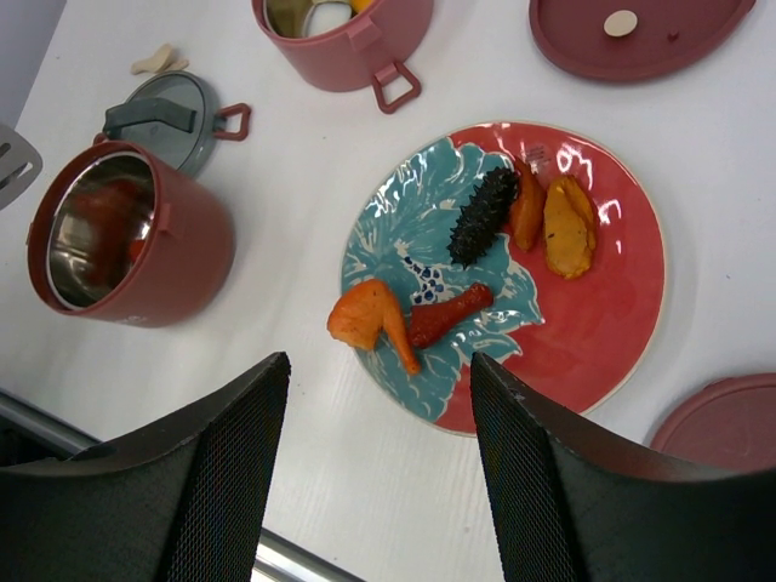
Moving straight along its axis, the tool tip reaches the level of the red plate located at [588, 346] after 3 inches.
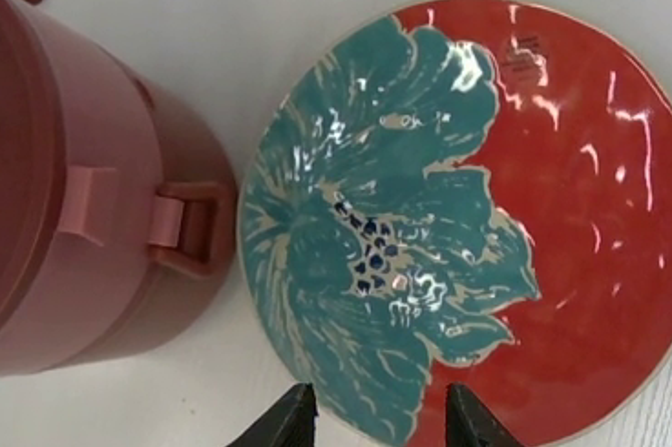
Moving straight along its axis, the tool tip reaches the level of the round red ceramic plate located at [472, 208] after 7 inches.
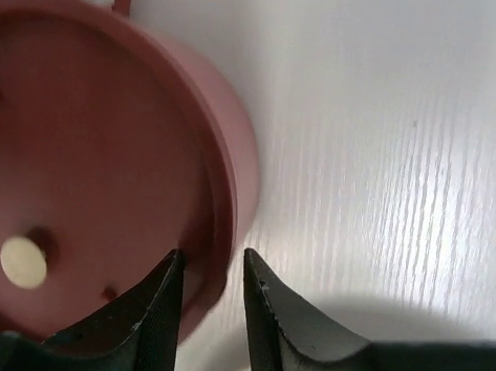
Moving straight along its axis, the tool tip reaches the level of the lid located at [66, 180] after 1 inch.
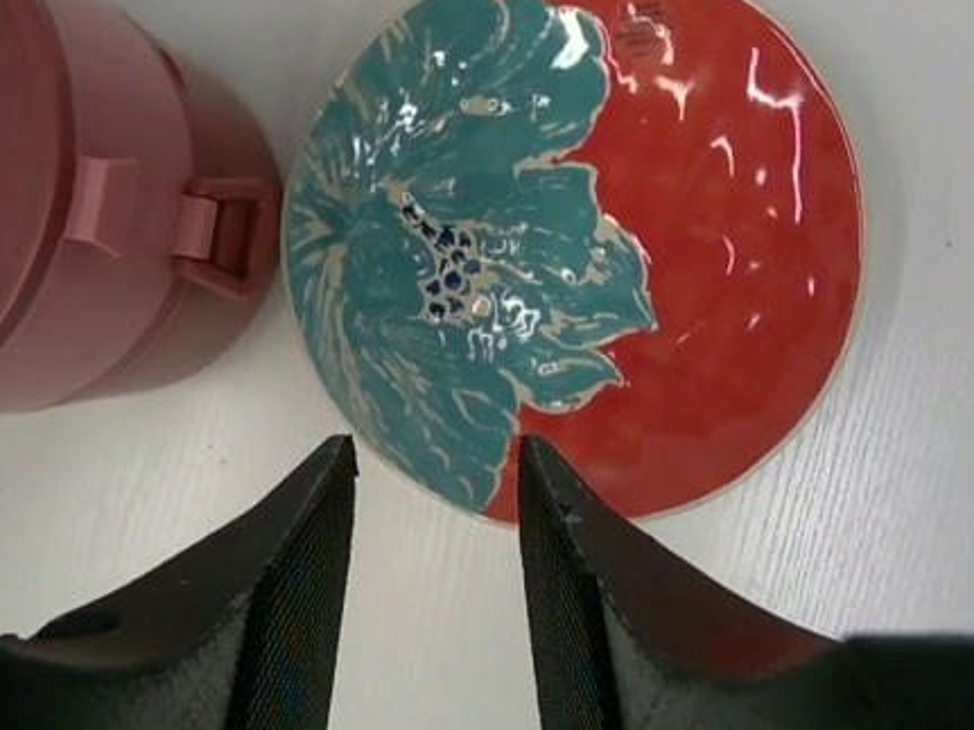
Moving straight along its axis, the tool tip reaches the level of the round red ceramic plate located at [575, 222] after 7 inches.
